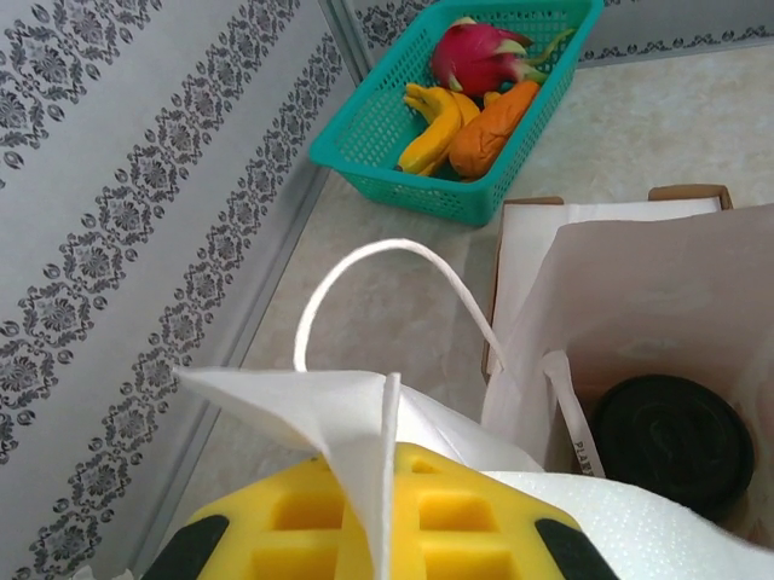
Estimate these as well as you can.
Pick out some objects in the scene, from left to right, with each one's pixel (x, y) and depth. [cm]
teal plastic basket: [364, 140]; 66.8 cm
yellow banana: [426, 150]; 58.0 cm
yellow banana: [469, 110]; 65.5 cm
pink dragon fruit: [472, 58]; 63.7 cm
orange sweet potato: [475, 148]; 54.7 cm
black round lid: [675, 439]; 28.2 cm
cardboard box: [689, 191]; 46.7 cm

